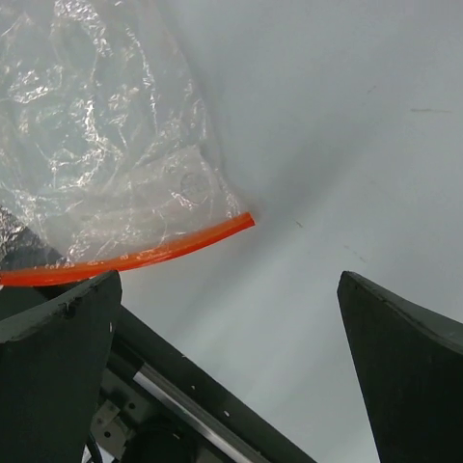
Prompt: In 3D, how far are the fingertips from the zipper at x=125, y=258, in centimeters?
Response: 18

